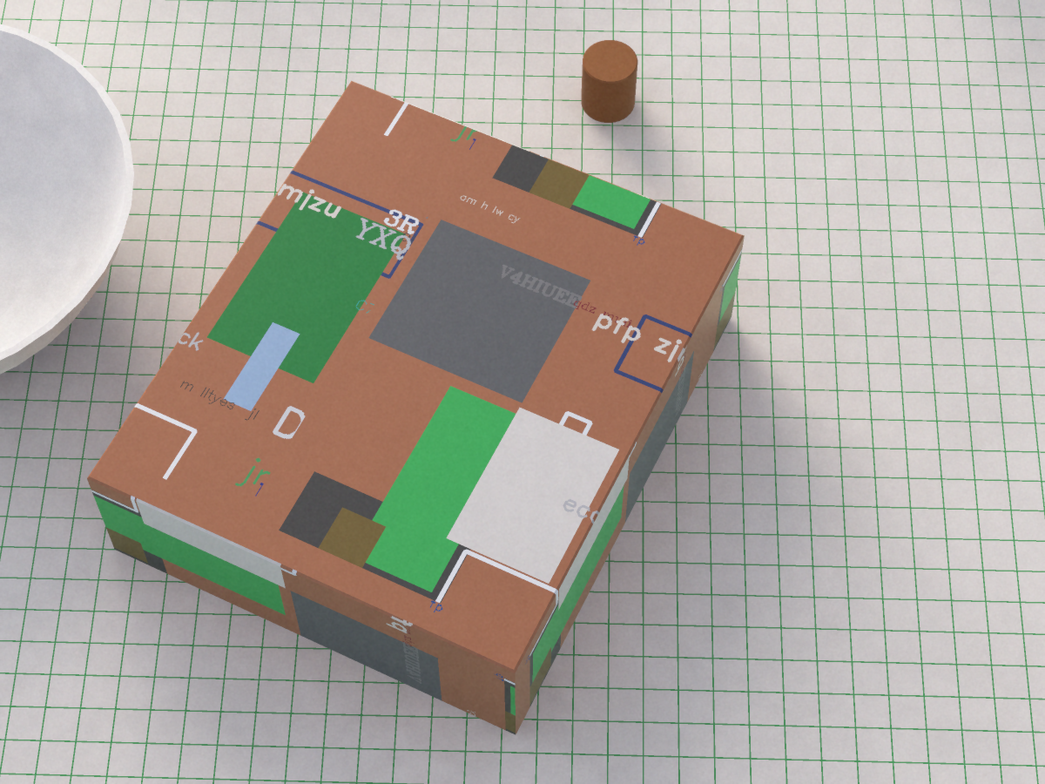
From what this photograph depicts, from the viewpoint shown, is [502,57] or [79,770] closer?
[79,770]

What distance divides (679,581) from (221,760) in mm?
182

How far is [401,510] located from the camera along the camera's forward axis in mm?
741

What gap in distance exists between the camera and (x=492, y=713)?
0.755m

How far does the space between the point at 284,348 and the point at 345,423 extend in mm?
40

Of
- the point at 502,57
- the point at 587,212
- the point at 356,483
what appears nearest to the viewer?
the point at 356,483

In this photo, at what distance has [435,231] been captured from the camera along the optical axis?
800 millimetres

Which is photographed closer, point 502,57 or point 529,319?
point 529,319

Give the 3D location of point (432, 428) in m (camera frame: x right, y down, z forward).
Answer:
(-0.032, 0.013, 0.758)

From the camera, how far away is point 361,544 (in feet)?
2.411

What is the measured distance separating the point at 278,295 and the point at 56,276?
118 millimetres

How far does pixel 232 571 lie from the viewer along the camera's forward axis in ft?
2.487

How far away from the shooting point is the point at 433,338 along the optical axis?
2.547ft

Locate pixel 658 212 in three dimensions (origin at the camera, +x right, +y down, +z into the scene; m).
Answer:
(0.052, -0.069, 0.804)

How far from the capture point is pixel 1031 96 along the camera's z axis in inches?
35.69

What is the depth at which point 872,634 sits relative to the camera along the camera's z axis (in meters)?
0.782

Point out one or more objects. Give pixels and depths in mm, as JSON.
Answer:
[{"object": "cylinder", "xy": [609, 81], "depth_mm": 876}]
